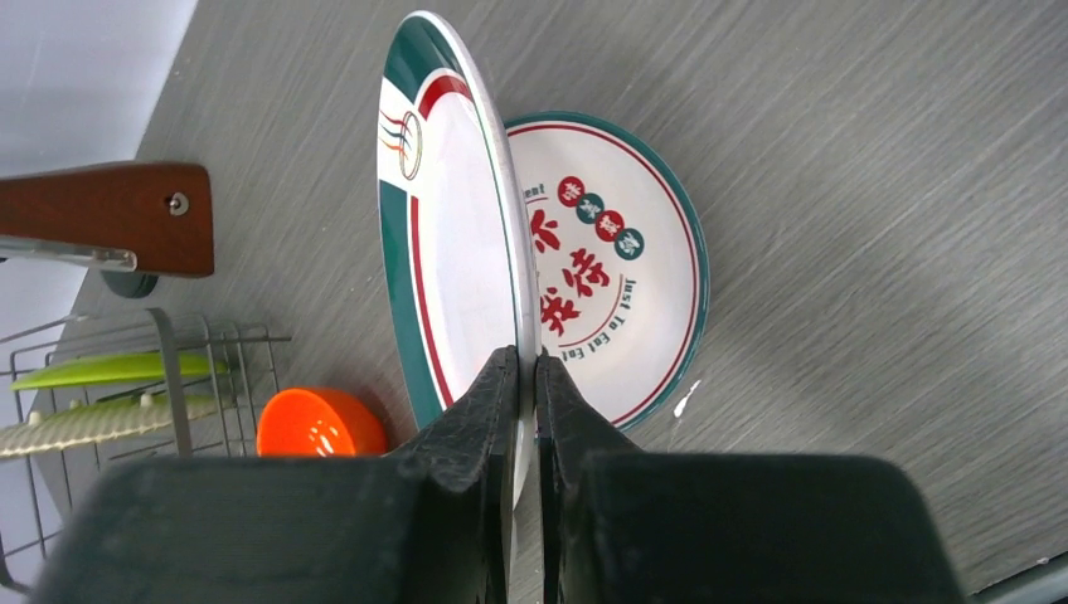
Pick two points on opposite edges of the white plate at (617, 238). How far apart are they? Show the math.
Real size ≈ 17.0 cm
Opposite edges: (594, 118), (643, 416)
Apparent size = √((643 − 594)² + (416 − 118)²) = 302 px
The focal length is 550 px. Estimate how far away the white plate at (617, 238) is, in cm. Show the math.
Depth = focal length × real size / apparent size = 550 × 17.0 / 302 = 31.0 cm
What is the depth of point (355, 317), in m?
0.440
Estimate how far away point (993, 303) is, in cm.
24.4
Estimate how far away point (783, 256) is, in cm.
28.4
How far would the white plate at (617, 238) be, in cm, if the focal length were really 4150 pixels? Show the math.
Depth = focal length × real size / apparent size = 4150 × 17.0 / 302 = 233.6 cm
